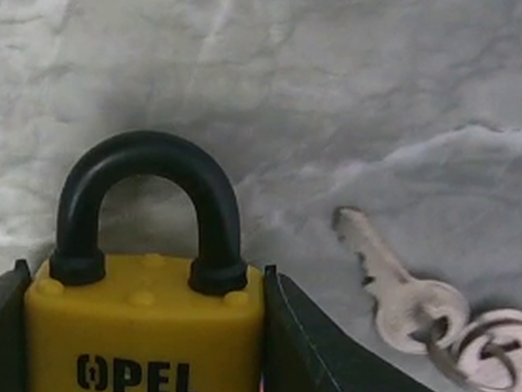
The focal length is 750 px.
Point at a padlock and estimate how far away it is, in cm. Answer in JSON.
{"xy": [142, 341], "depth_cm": 12.8}
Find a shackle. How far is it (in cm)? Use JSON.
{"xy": [159, 154], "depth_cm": 12.9}
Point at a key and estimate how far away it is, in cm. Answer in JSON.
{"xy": [411, 303], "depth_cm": 15.9}
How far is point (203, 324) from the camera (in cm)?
12.7
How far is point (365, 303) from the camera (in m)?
0.160
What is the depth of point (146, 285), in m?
0.134
